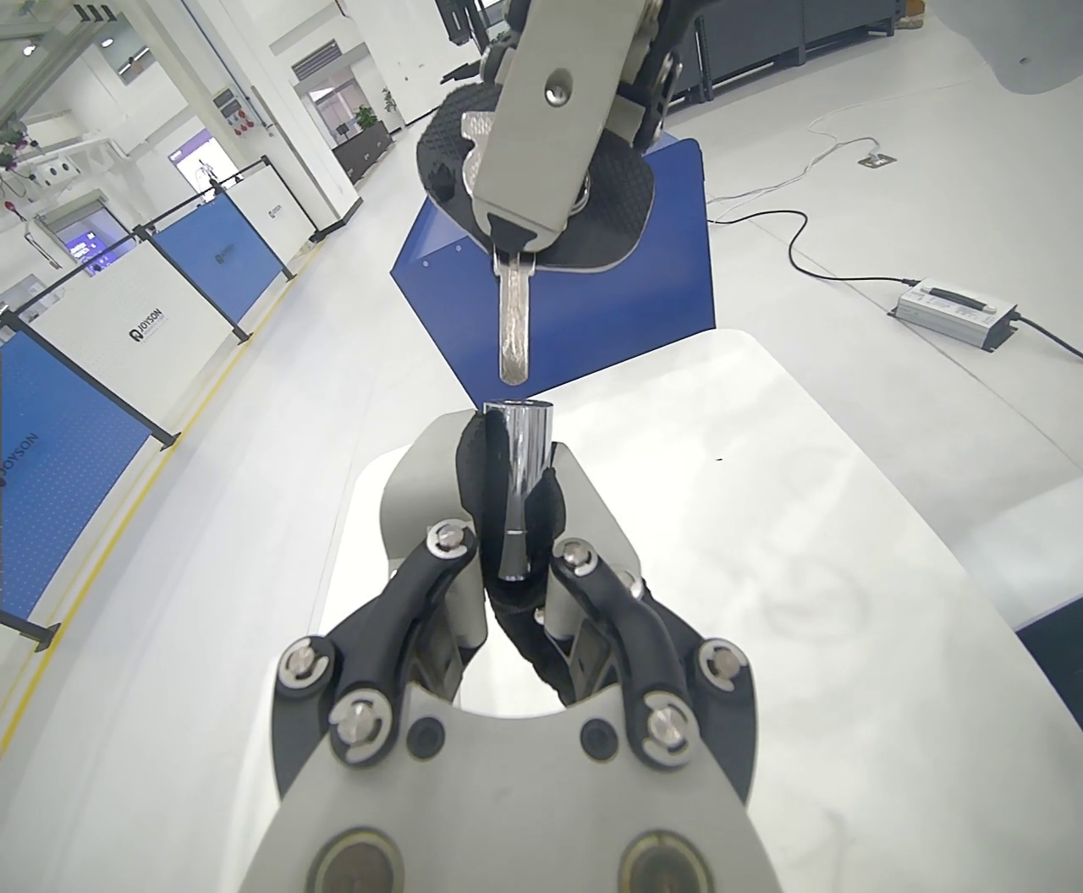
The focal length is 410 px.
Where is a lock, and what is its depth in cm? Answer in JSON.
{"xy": [513, 529], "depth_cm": 10.8}
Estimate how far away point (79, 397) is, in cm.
240.4
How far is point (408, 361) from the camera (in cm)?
220.1
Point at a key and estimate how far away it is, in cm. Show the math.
Position in the image: (513, 331)
Edges: (514, 260), (514, 385)
Size in pixels = 385 - 260 = 125 px
Real size: about 3.1 cm
Distance from the camera = focal length * real size / size in pixels = 410 * 3.1 / 125 = 10.2 cm
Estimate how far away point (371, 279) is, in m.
3.481
